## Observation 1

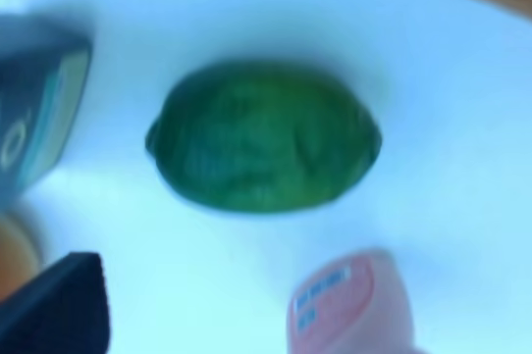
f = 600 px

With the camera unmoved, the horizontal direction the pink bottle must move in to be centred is left.
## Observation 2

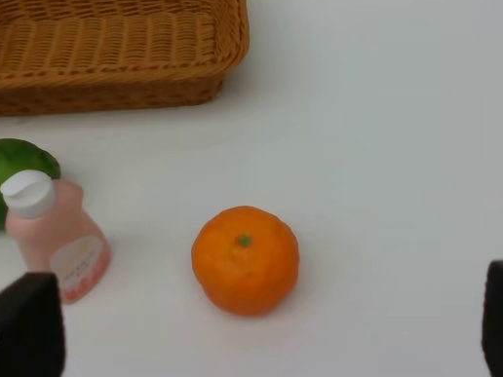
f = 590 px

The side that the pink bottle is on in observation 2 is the left.
